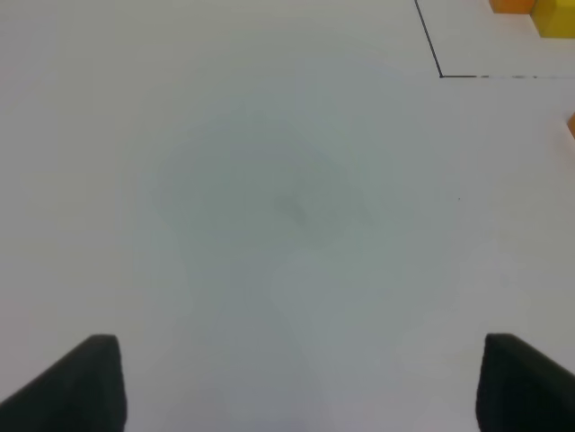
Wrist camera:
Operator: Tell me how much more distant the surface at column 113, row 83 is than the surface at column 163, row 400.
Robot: 0.141 m.
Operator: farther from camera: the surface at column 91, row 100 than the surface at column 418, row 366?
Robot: Yes.
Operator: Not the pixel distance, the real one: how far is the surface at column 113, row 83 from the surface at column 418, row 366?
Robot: 0.301 m.
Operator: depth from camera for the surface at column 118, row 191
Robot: 0.362 m.
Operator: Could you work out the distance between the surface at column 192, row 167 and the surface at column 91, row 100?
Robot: 0.102 m.
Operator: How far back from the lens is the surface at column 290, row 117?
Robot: 0.416 m.
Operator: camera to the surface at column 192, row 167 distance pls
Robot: 0.378 m.
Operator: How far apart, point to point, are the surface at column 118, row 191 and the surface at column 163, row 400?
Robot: 0.144 m.
